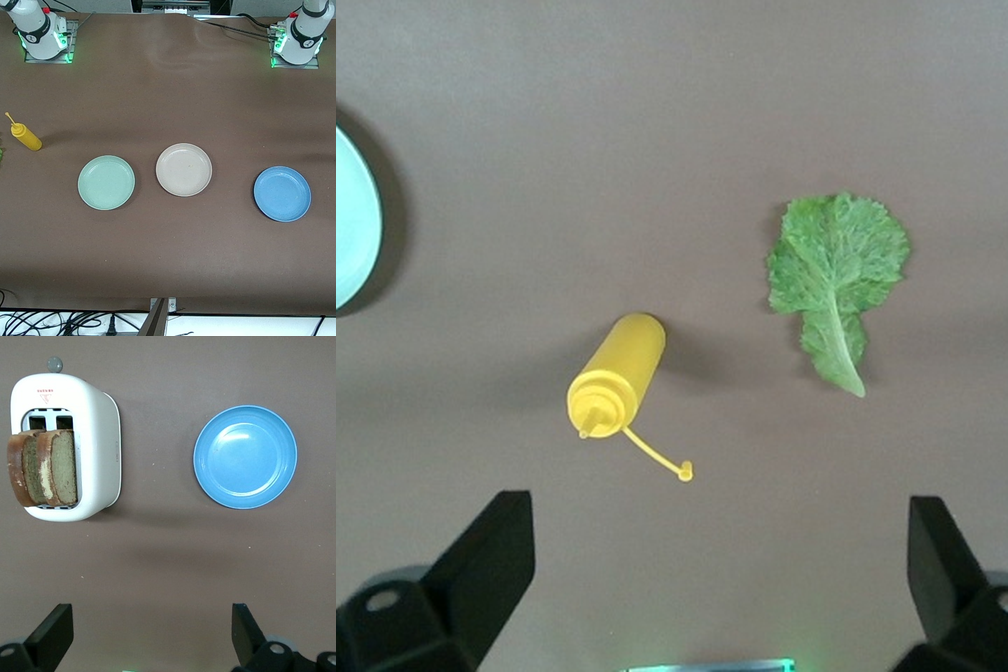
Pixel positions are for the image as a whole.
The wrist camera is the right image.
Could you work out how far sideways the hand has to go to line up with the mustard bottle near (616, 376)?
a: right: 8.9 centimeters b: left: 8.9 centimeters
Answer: b
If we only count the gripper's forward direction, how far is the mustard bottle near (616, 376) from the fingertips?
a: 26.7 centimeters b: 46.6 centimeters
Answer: a
